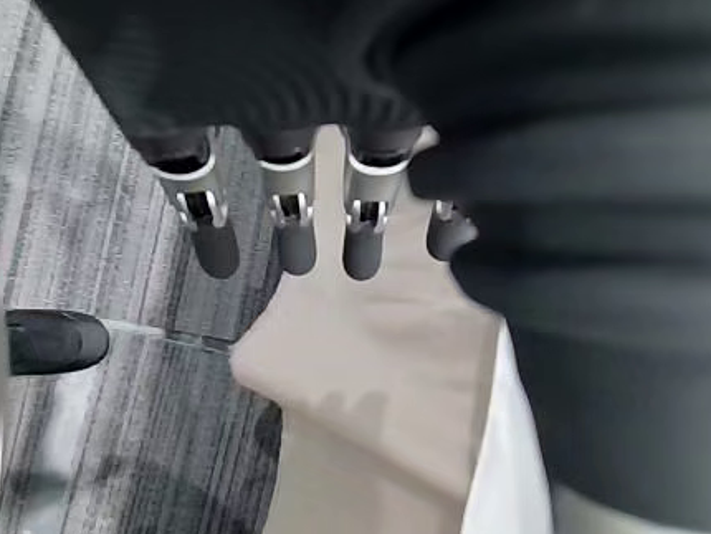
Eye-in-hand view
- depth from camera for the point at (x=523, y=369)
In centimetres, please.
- 7.2 centimetres.
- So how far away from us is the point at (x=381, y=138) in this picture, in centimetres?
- 12.4 centimetres.
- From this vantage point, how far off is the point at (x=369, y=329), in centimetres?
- 36.0 centimetres.
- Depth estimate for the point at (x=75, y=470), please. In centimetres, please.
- 52.1 centimetres.
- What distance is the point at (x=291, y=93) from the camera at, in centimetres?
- 8.0 centimetres.
